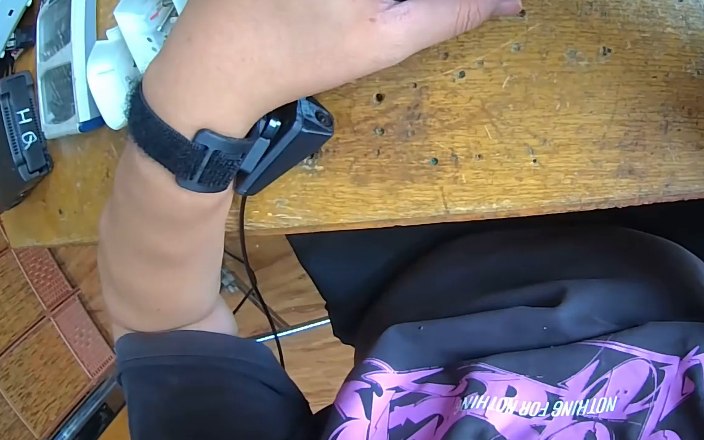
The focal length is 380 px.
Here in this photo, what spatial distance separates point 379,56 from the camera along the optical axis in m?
0.146

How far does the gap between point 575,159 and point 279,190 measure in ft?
0.615

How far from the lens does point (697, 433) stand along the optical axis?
0.433 ft

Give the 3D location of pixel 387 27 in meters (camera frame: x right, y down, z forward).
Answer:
(0.012, -0.077, 0.139)

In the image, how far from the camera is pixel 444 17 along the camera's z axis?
142 millimetres

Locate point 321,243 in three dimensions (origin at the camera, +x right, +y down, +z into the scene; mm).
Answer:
(-38, 29, 469)

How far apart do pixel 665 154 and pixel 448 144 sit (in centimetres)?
13.2

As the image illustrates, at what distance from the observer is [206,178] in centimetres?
16.8

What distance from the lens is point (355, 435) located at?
23.6cm

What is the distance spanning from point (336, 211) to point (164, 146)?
0.123m

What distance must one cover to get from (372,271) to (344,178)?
0.220 meters

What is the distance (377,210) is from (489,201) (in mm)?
69

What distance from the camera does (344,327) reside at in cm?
49.9

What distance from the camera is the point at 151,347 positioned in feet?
0.848

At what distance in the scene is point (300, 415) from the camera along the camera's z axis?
0.971 ft

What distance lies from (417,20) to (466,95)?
6.3 centimetres

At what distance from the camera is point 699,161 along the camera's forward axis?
0.152 meters

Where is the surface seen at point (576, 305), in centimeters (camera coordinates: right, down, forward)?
(16.4, 6.6, 24.0)
